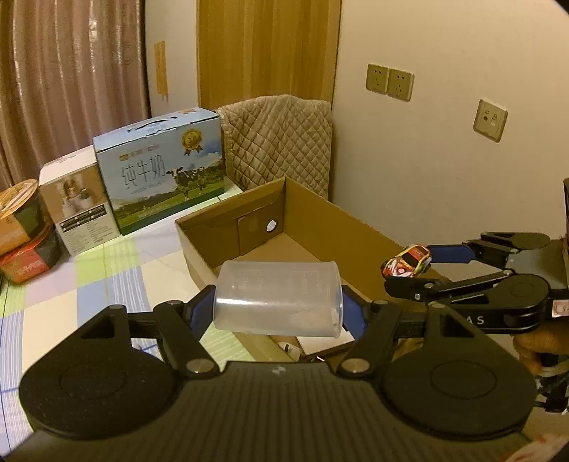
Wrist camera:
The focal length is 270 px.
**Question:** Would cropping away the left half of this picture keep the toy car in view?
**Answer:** yes

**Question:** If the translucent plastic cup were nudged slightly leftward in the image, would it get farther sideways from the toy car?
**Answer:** yes

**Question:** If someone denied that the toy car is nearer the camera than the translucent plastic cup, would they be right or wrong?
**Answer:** right

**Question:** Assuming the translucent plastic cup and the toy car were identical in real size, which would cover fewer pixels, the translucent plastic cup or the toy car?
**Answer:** the toy car

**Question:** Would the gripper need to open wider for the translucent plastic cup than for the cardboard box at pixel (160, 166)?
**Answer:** no

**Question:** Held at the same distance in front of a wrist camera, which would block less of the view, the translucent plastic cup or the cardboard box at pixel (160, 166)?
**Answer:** the translucent plastic cup

